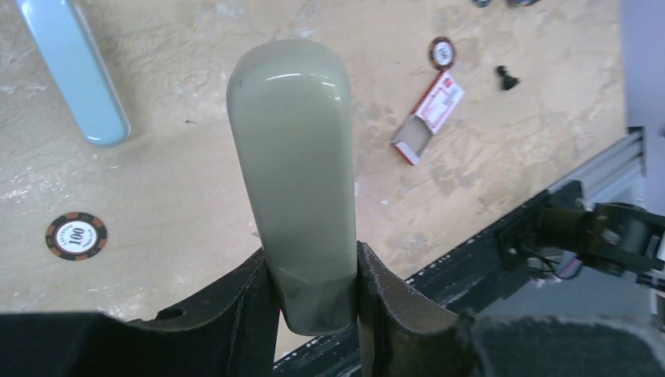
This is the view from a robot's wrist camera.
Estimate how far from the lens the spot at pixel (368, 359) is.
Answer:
0.094 meters
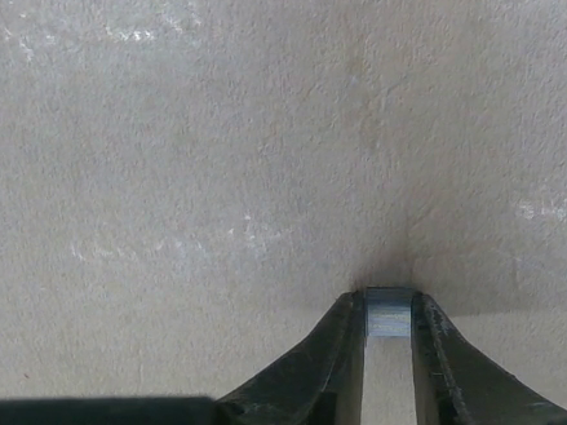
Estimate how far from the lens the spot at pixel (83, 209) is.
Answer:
0.155 meters
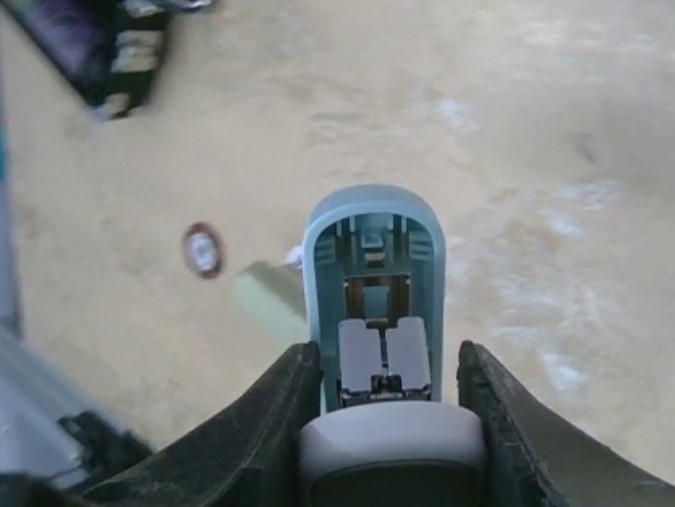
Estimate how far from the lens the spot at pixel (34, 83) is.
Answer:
0.617 meters
